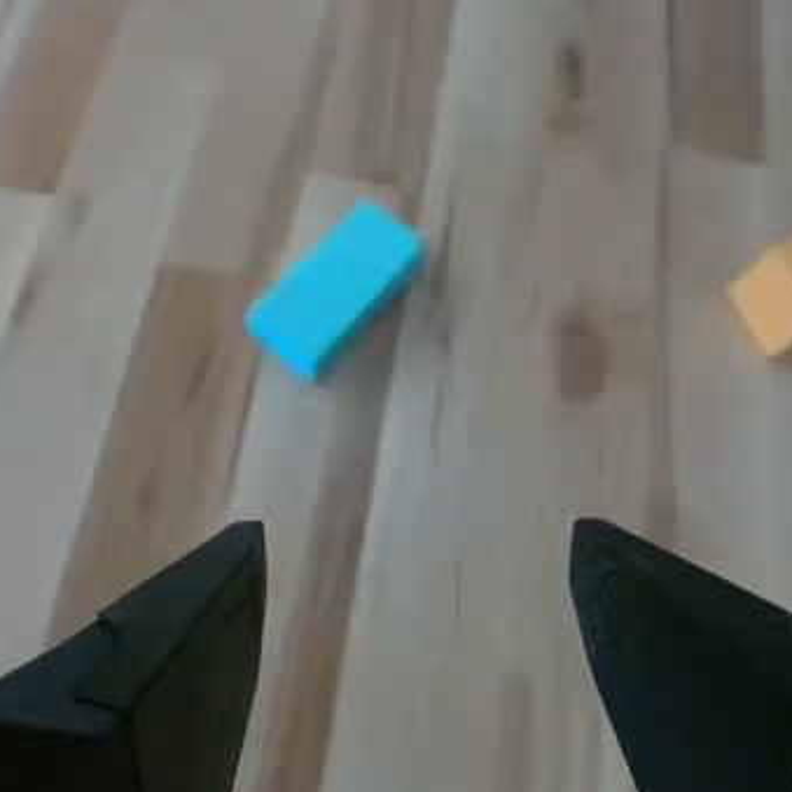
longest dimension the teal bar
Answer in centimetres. Roughly 6.4 centimeters.
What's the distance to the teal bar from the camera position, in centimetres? Roughly 24.9 centimeters.
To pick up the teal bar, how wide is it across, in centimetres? About 3.1 centimeters across.
